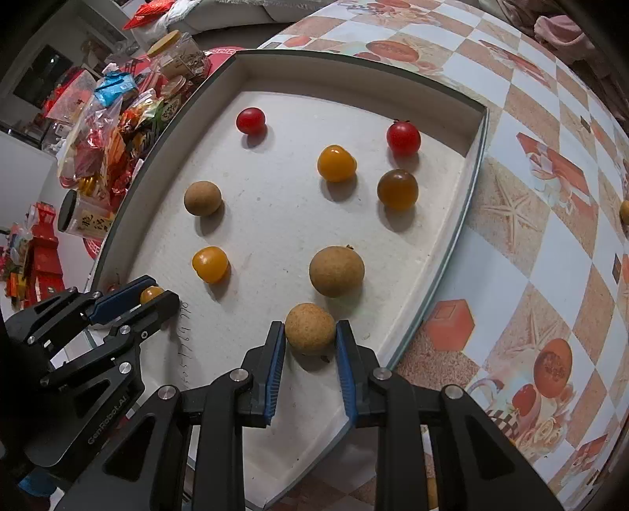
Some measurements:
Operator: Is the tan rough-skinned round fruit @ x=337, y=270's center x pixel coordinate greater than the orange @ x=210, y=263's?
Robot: yes
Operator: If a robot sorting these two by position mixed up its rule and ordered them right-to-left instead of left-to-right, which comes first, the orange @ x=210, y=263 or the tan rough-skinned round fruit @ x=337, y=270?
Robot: the tan rough-skinned round fruit
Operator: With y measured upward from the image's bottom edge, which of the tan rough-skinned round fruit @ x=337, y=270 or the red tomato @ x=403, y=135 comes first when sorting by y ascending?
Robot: the tan rough-skinned round fruit
